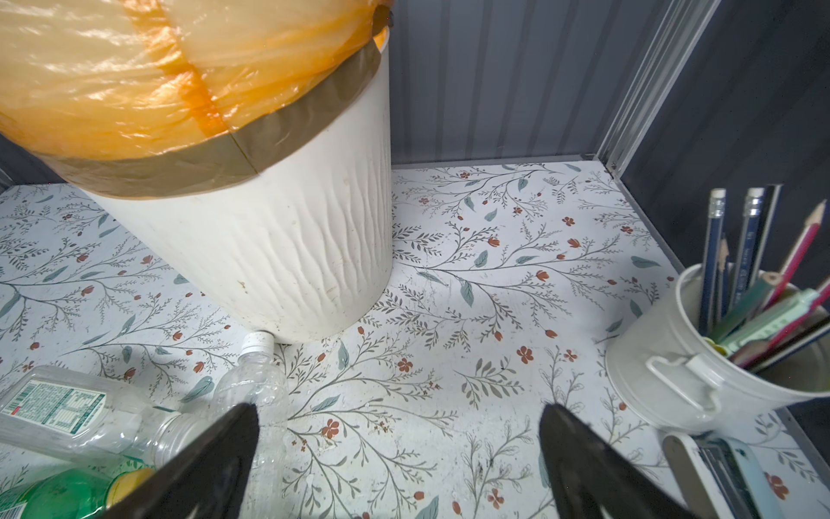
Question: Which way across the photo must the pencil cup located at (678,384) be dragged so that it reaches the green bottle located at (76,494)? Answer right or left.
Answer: left

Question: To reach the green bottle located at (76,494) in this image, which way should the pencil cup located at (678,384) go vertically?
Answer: down

